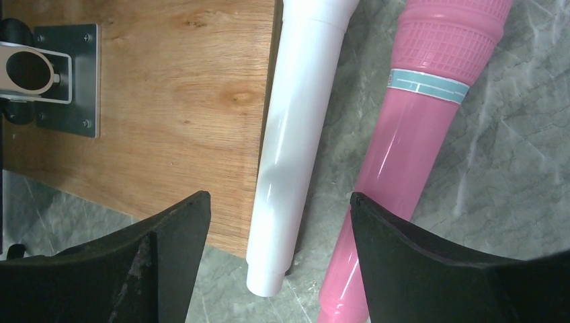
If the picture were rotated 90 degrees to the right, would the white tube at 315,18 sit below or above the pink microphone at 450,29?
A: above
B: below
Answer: A
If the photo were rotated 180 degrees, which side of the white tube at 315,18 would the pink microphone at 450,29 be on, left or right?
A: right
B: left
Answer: B
